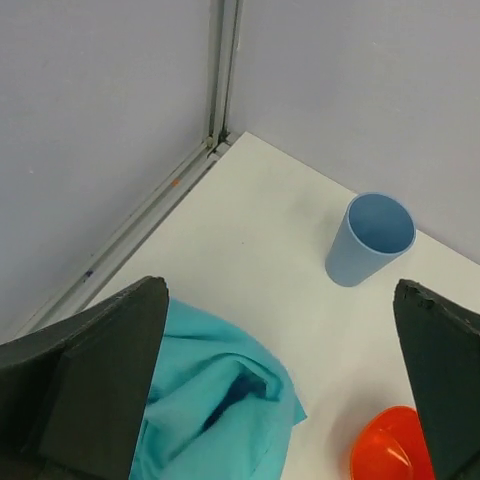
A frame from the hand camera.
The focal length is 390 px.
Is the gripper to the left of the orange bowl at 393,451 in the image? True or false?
true
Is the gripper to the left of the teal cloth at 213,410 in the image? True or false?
false
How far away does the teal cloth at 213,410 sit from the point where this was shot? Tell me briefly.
Relative to the camera, the teal cloth at 213,410 sits at a depth of 398 mm.
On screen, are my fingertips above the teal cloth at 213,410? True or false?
True.
